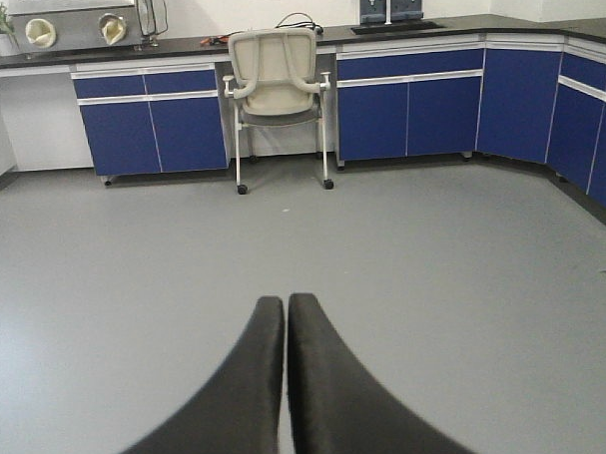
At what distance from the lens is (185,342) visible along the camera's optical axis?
1.61 meters

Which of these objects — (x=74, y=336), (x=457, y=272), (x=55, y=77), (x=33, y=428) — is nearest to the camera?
(x=33, y=428)

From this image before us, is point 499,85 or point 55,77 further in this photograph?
point 55,77

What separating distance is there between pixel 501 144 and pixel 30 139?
283.4 cm

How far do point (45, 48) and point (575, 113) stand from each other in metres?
2.72

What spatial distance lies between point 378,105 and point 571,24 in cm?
99.6

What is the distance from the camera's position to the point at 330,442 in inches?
2.47

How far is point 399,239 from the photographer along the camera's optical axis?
2.13 m

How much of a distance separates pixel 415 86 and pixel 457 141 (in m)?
0.42

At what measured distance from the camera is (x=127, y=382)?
1.46 meters

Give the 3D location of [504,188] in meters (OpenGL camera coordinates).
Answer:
(1.027, 0.201, -2.549)

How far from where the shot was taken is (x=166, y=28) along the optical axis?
121.55 inches

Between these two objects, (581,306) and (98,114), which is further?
(98,114)

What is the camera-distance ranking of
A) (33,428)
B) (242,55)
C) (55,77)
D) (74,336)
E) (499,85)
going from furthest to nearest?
(55,77) → (499,85) → (242,55) → (74,336) → (33,428)

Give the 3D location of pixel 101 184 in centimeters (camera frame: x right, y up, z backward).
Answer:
(-123.2, 26.3, -295.7)

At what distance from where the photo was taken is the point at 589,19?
2530 millimetres

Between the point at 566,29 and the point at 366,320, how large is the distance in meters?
1.73

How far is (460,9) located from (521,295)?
2.20 meters

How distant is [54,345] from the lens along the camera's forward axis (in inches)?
64.12

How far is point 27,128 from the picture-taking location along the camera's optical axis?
3.00 metres

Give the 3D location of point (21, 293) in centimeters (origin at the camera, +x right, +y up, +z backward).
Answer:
(-110.4, -26.2, -191.3)

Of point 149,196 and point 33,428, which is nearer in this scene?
point 33,428

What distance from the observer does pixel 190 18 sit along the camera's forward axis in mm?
3093
